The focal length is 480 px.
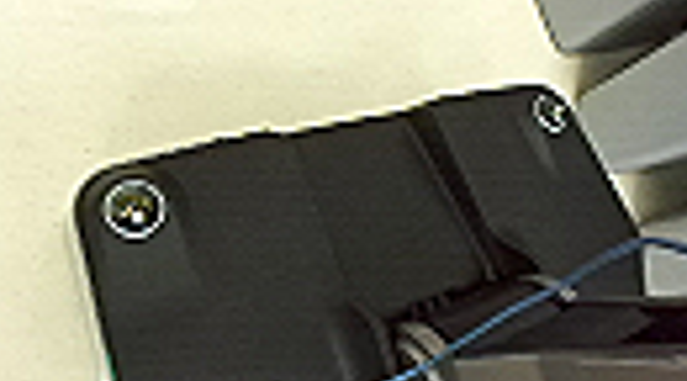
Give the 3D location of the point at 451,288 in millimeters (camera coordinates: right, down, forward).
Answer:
(121, 110, 533)

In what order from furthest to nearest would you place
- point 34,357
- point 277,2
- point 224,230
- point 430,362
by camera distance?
1. point 277,2
2. point 34,357
3. point 224,230
4. point 430,362

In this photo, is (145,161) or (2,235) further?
(2,235)

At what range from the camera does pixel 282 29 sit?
0.91m

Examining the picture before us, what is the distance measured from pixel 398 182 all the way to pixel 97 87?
521 millimetres

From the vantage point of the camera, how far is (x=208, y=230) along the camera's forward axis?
46.2cm

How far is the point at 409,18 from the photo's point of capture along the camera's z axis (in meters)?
1.01

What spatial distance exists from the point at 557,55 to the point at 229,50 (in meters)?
0.73

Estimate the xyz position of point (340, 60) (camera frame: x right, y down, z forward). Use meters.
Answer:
(-0.005, -0.249, 0.932)

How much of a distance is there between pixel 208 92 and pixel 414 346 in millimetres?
600

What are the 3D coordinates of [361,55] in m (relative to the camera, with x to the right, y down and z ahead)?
(0.036, -0.264, 0.950)

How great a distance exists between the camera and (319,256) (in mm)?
477

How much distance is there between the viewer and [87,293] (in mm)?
424

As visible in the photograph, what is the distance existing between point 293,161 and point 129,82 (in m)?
0.43

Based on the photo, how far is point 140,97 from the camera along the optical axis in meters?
0.79

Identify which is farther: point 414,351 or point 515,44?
point 515,44

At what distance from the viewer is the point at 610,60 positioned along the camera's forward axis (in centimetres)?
113.4

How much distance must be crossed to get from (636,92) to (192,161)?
86.9 centimetres

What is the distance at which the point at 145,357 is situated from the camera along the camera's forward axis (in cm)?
41.3

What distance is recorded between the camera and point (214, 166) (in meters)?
0.49

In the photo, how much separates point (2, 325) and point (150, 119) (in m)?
0.36

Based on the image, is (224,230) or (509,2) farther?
(509,2)

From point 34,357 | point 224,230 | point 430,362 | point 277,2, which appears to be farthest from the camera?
point 277,2
